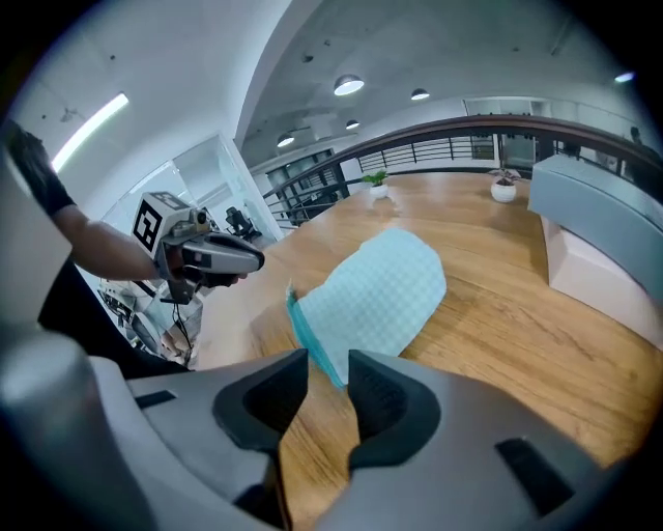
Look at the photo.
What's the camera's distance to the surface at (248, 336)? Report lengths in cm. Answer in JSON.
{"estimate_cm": 22.9}
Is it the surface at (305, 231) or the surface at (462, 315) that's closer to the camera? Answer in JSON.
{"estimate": "surface at (462, 315)"}
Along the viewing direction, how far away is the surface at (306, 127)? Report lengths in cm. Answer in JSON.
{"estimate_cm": 361.9}
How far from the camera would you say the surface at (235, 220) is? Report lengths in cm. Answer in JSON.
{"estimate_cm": 378.3}
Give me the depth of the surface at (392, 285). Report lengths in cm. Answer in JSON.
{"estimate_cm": 15.6}
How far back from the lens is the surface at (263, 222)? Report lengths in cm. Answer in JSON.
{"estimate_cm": 289.8}
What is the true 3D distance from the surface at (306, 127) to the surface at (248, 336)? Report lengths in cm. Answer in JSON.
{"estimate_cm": 559.8}
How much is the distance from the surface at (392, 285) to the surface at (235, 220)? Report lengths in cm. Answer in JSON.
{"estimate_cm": 475.0}
